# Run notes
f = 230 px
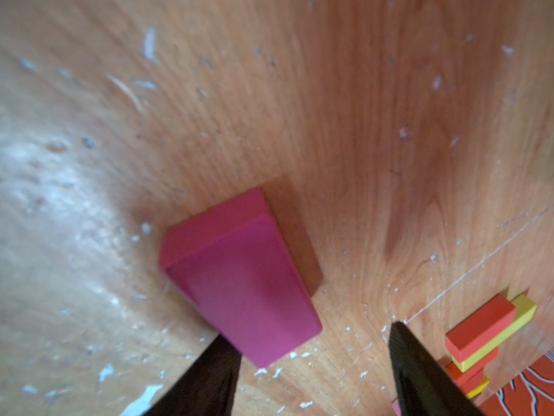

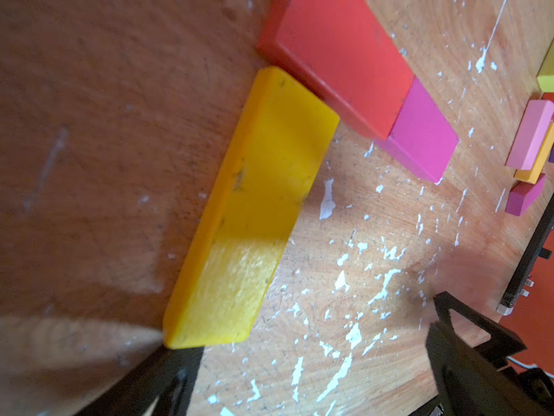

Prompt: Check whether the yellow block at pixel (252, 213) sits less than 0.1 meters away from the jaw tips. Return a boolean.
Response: True

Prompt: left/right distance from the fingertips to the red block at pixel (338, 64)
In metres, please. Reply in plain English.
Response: The side offset from the fingertips to the red block at pixel (338, 64) works out to 0.009 meters right.

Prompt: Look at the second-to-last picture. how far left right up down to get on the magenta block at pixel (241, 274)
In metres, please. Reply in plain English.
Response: To center the magenta block at pixel (241, 274) on the tool axis, the gripper moves 0.020 meters left and 0.041 meters up.

